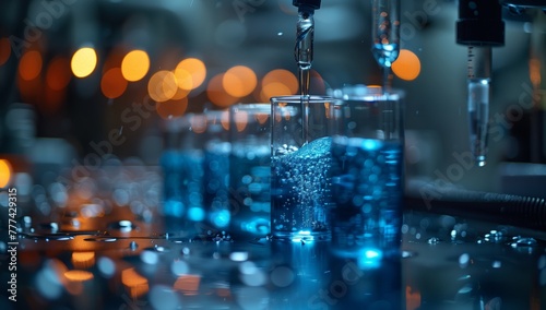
> How much distance separates the camera from the glass rim at pixel column 366, row 93? Answer in a sentence.
The glass rim at pixel column 366, row 93 lies at roughly 36.9 cm from the camera.
> Depth of the glass pipette at pixel column 478, row 99 from the viewer? Answer in a sentence.
The distance from the camera to the glass pipette at pixel column 478, row 99 is 40.5 cm.
> Is it the case that point column 319, row 127 is closer to the camera than point column 509, row 182? True or false?
True
> Would you say the glass tube with blue liquid at pixel column 367, row 173 lies more than 50 cm from where the camera is? True or false?
False
> Estimate the camera's range to point column 308, row 219. Answer in a sentence.
Point column 308, row 219 has a depth from the camera of 40.6 cm.
> What's the z-distance of point column 262, row 138 from the camera? Answer in a sentence.
The camera depth at point column 262, row 138 is 44.0 cm.
